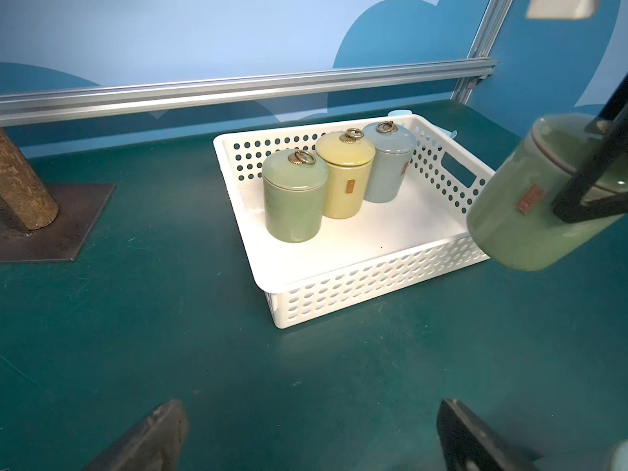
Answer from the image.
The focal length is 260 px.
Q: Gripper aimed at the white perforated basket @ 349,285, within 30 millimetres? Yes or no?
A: no
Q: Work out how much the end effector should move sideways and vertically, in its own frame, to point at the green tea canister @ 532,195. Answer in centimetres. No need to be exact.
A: 15 to the right / 4 up
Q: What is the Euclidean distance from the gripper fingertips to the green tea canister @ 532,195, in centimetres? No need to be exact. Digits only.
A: 19
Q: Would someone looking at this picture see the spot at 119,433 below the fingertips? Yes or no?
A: yes
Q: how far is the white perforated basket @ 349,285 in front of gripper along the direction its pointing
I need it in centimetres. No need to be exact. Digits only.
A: 16
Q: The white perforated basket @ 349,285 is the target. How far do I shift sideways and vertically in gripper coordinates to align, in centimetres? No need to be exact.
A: 4 to the right / 5 down
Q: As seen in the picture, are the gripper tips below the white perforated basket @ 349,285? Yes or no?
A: yes
